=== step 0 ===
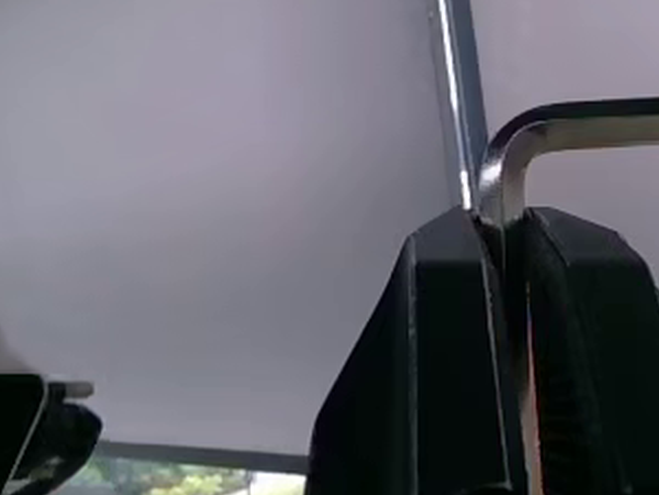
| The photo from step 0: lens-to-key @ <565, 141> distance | 9.8 cm |
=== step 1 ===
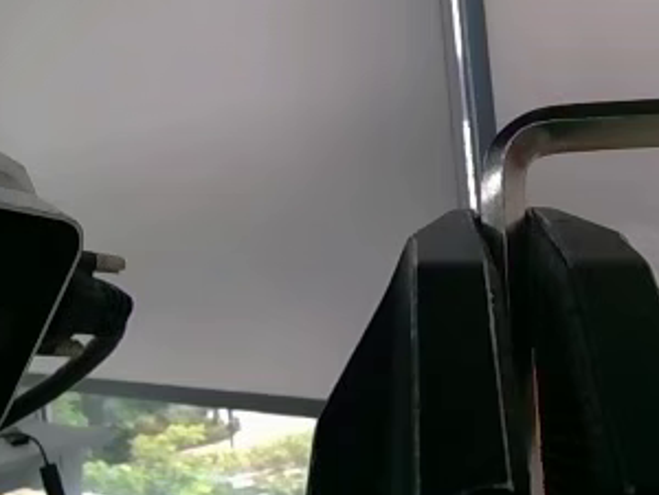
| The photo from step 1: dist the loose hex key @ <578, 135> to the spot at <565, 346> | 3.5 cm |
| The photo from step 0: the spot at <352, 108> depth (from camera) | 82.0 cm |
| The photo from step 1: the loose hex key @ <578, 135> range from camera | 9.8 cm |
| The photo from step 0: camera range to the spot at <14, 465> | 15.2 cm |
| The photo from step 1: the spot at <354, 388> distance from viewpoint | 7.1 cm |
